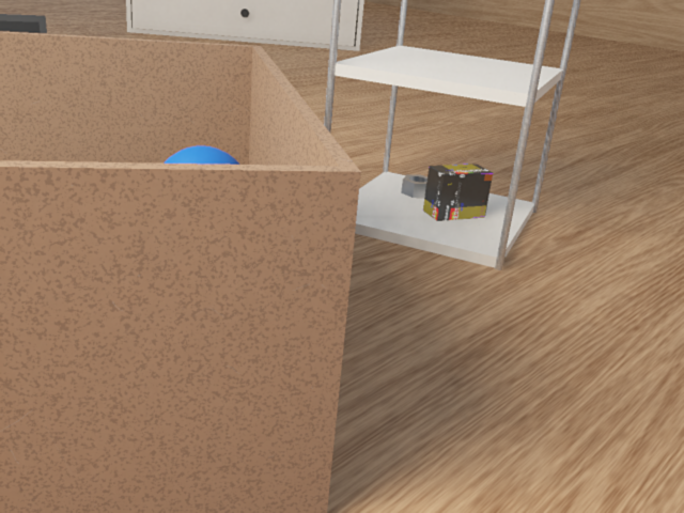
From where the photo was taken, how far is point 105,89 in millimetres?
669

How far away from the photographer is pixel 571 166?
1223mm

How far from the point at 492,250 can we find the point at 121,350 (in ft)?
1.77

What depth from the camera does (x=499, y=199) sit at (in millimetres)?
982

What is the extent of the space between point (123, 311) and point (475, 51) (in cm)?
239.9

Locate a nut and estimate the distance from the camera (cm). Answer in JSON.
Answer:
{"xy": [414, 186], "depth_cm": 94.8}

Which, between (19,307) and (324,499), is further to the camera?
(324,499)

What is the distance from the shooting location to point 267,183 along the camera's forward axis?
331 mm

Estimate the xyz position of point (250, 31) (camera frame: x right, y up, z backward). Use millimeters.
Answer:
(-291, 716, -2253)

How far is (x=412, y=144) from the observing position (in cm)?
126.4

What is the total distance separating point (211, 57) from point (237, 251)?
0.39 metres

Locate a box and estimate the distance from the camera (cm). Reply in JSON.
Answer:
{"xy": [456, 191], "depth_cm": 87.3}

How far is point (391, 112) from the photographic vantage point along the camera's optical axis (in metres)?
1.02

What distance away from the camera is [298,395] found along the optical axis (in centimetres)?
38.5

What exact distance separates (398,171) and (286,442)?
757 millimetres

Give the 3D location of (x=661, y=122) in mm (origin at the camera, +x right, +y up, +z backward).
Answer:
(742, 312, -1647)

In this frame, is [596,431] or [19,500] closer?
[19,500]

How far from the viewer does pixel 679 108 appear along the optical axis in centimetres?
183.6

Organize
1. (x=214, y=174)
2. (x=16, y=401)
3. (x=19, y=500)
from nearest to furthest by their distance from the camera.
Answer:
(x=214, y=174), (x=16, y=401), (x=19, y=500)
